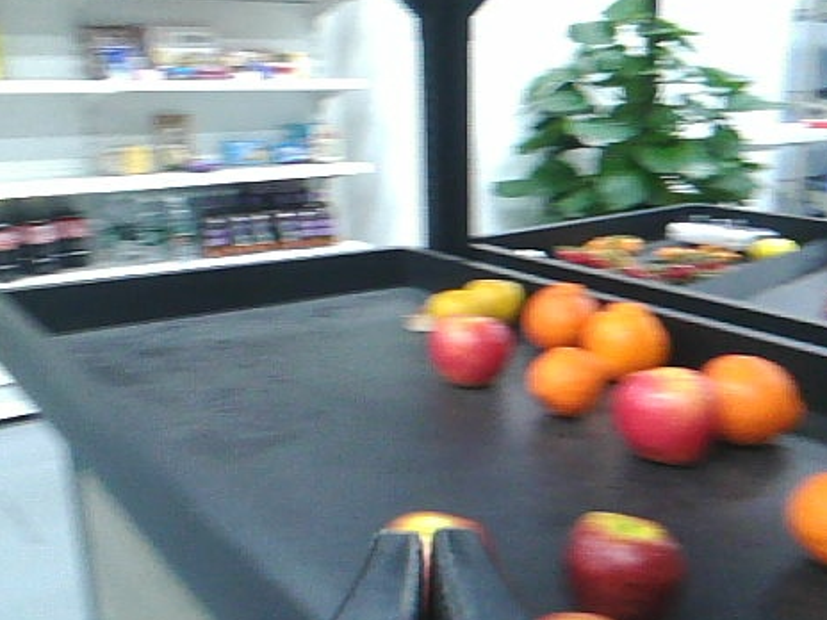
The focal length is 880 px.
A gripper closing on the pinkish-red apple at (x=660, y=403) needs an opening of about 0.09 metres.
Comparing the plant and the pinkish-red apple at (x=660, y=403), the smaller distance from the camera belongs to the pinkish-red apple.
